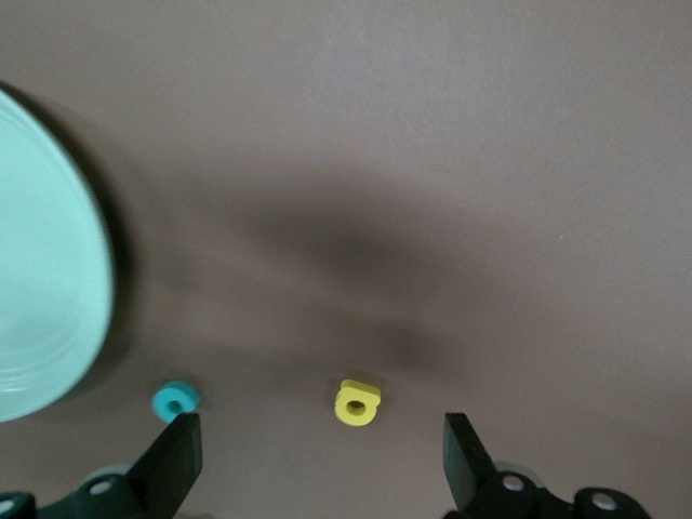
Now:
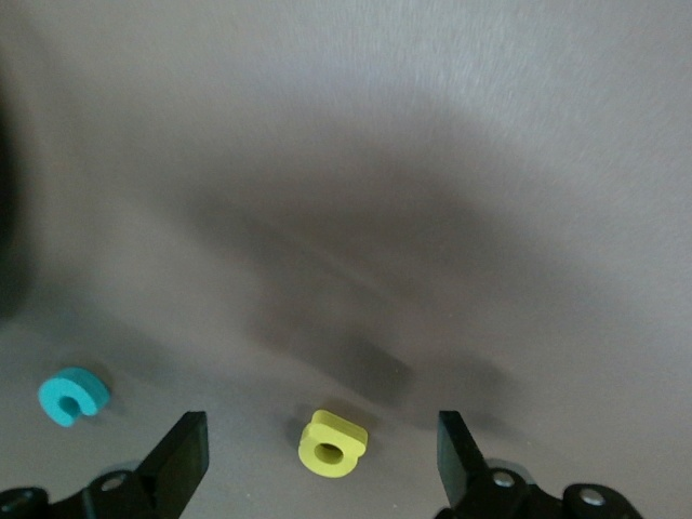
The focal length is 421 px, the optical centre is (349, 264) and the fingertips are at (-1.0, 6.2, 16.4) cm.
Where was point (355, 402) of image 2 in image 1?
[369, 370]
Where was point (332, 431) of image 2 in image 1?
[356, 391]
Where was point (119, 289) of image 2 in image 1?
[201, 318]
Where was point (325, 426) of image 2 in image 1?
[351, 388]
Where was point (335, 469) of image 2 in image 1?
[361, 419]
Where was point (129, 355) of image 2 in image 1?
[211, 364]
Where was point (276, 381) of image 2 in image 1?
[312, 363]
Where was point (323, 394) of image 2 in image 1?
[346, 368]
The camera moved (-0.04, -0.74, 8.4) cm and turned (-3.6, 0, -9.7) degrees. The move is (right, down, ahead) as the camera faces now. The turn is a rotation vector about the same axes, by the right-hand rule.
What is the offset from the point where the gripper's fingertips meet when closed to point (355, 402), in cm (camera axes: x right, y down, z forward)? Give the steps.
Same point in image 1: (369, 370)
Lens distortion: small
With the camera's turn undone = (369, 370) rotated by (3.6, 0, 9.7) degrees = (353, 344)
Disparity in y = 344 − 402 = -58 px
Pixels from centre = 344 − 264 = 80 px
Depth = (focal length × move down − pixels from centre × move ahead) ÷ disparity = (421 × (-0.74) − 80 × 8.4) ÷ (-58) = (-311.54 − 672) ÷ (-58) = -983.54 ÷ (-58) = 17.0 cm
Right of the camera = (x − centre x) × depth ÷ focal length = (355 − 349) × 17.0 ÷ 421 = 0.2 cm
Down from the camera = (y − centre y) × depth ÷ focal length = (402 − 264) × 17.0 ÷ 421 = 5.6 cm
Offset = (right, down, depth) − fingertips = (0.2, 5.6, 17.0) − (-1.0, 6.2, 16.4) = (1.2, -0.6, 0.6) cm
Between the fingers? maybe
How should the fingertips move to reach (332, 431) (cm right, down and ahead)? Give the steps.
Same point in image 1: (356, 391)
Lens distortion: small
With the camera's turn undone = (356, 391) rotated by (3.6, 0, 9.7) degrees = (337, 362)
Disparity in y = 362 − 431 = -69 px
Pixels from centre = 362 − 264 = 98 px
Depth = (focal length × move down − pixels from centre × move ahead) ÷ disparity = (421 × (-0.74) − 98 × 8.4) ÷ (-69) = (-311.54 − 823.2) ÷ (-69) = -1134.74 ÷ (-69) = 16.4 cm
Right of the camera = (x − centre x) × depth ÷ focal length = (332 − 349) × 16.4 ÷ 421 = -0.7 cm
Down from the camera = (y − centre y) × depth ÷ focal length = (431 − 264) × 16.4 ÷ 421 = 6.5 cm
Offset = (right, down, depth) − fingertips = (-0.7, 6.5, 16.4) − (-1.0, 6.2, 16.4) = (0.3, 0.3, 0.0) cm
Between the fingers? yes
